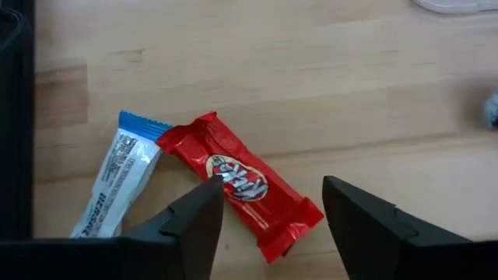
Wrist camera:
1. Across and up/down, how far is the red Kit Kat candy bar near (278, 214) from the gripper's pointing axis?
0.4 centimeters right, 2.4 centimeters down
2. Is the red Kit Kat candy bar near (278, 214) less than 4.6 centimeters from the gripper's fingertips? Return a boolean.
True
